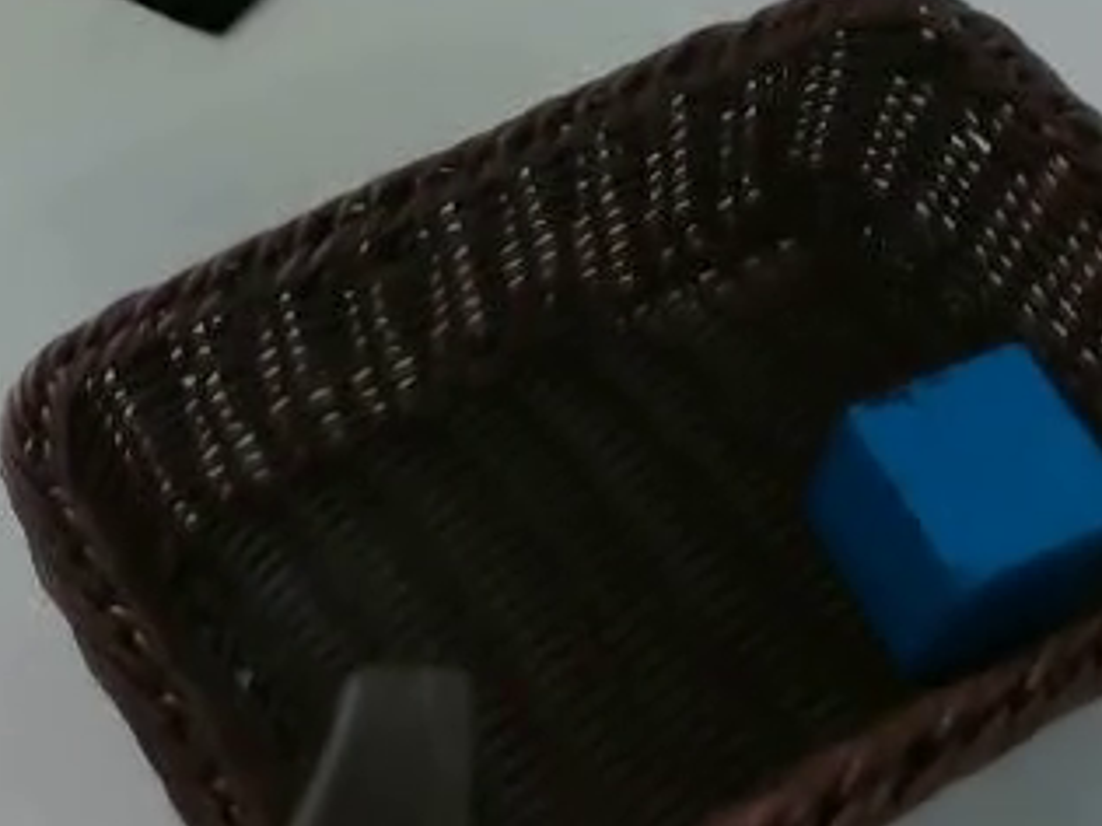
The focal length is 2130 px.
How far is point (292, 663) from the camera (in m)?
0.52
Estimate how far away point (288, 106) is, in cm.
64.2
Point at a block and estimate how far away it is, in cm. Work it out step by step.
Position in the image: (974, 509)
Opposite edges: (849, 575), (1095, 435)
Size in pixels = sqrt((1095 - 849)^2 + (575 - 435)^2) = 283 px
Physical size ≈ 6.8 cm
Depth = focal length * physical size / size in pixels = 2130 * 6.8 / 283 = 51.2 cm
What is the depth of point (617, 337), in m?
0.58
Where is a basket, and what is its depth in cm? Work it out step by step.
Position in the image: (64, 456)
Opposite edges: (473, 139), (905, 814)
Size in pixels = sqrt((905 - 473)^2 + (814 - 139)^2) = 801 px
Physical size ≈ 19.3 cm
Depth = focal length * physical size / size in pixels = 2130 * 19.3 / 801 = 51.3 cm
